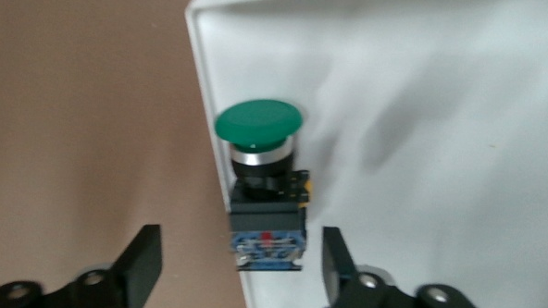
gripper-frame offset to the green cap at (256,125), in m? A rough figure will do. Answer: right 0.01 m / up 0.05 m / forward 0.01 m
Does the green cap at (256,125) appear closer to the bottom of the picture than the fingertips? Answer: no
